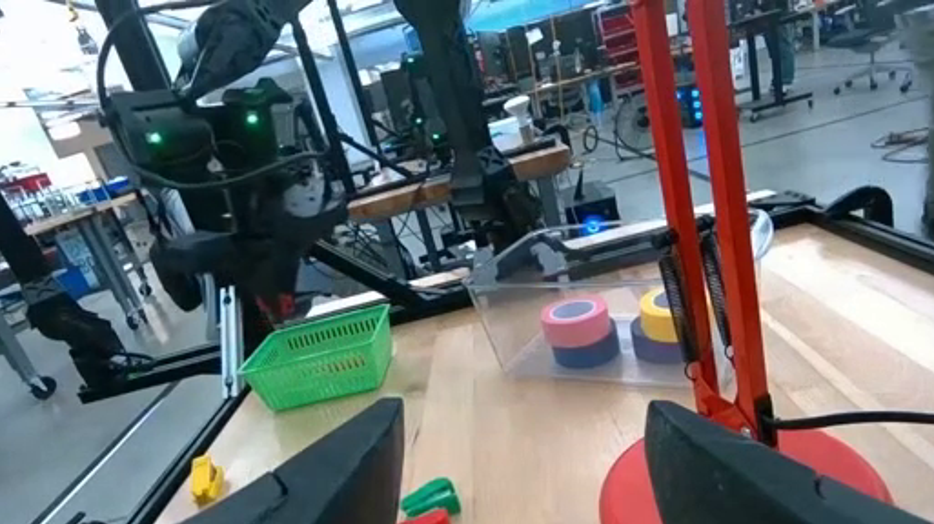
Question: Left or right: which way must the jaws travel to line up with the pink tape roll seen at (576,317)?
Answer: Right.

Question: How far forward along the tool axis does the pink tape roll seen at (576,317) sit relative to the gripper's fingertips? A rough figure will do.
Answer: 35 cm.

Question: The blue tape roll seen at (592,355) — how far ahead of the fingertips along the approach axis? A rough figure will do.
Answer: 36 cm.

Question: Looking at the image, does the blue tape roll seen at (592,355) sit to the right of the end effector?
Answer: Yep.

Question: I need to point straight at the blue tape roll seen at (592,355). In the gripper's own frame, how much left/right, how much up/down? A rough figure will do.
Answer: Right: 9 cm / down: 14 cm.

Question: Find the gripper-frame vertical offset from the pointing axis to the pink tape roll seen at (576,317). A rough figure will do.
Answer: Down: 11 cm.

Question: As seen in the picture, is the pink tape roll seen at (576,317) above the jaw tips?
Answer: Yep.

